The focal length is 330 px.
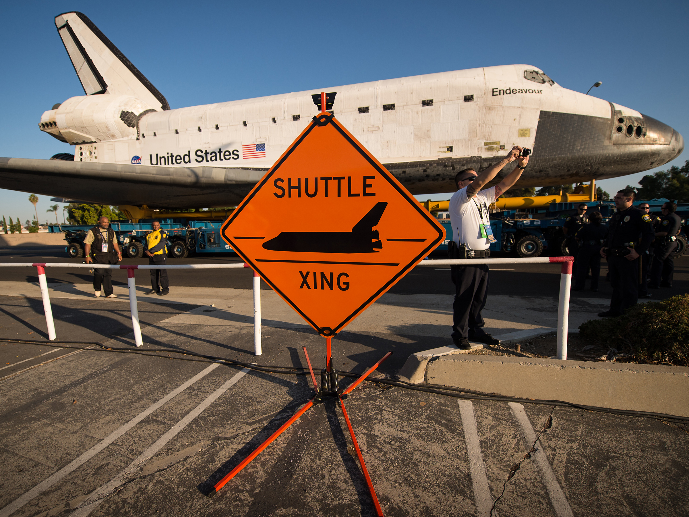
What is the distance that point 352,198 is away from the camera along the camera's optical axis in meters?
2.42

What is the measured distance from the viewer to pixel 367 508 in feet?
5.73

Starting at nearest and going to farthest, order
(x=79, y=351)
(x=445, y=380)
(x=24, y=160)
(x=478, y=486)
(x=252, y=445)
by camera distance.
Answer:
(x=478, y=486) → (x=252, y=445) → (x=445, y=380) → (x=79, y=351) → (x=24, y=160)

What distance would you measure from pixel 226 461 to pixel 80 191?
1731 centimetres

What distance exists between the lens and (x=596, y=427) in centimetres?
240

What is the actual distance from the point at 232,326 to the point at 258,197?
3.00m

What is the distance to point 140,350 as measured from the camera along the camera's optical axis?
3980mm

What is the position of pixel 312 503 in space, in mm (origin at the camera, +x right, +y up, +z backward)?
(-172, -1305, -1767)

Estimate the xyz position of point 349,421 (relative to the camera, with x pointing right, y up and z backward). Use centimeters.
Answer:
(3, -119, -244)

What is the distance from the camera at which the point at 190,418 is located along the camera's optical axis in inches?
100

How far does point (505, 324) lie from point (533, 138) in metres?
9.31

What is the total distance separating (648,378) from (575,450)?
93 cm

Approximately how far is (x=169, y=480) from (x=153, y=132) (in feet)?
55.9

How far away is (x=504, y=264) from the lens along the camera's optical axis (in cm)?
1132

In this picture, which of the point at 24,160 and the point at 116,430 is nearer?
the point at 116,430

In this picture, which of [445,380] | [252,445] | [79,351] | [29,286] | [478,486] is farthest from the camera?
[29,286]

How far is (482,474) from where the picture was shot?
6.50ft

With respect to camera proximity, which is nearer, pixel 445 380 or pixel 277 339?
pixel 445 380

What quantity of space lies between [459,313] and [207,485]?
8.66ft

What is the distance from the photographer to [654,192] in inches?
1892

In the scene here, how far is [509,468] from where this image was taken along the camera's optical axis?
2024 mm

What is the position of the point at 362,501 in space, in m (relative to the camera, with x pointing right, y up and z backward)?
(0.09, -1.30, -1.79)

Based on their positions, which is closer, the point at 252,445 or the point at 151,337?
the point at 252,445
